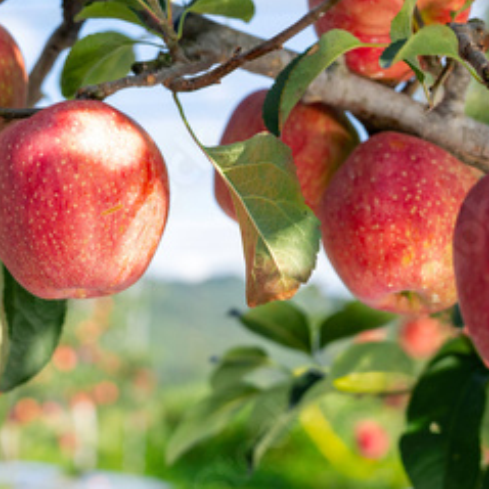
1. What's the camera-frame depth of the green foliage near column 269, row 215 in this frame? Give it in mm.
It's roughly 517 mm from the lens.
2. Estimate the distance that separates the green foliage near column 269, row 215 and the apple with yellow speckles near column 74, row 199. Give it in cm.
Estimated: 8.8 cm.
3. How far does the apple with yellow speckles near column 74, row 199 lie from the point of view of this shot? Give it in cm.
Roughly 52.3 cm from the viewpoint.
